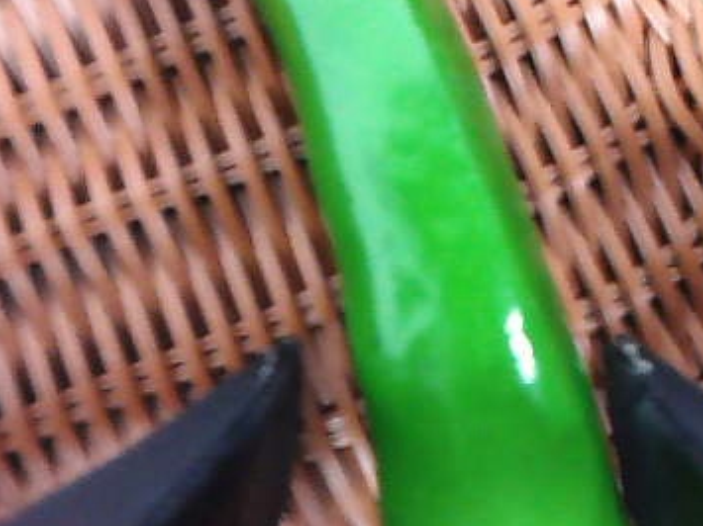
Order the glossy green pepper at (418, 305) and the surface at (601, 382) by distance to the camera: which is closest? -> The glossy green pepper at (418, 305).
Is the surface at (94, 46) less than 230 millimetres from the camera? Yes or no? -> Yes.
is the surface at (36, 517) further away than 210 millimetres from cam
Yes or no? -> No.
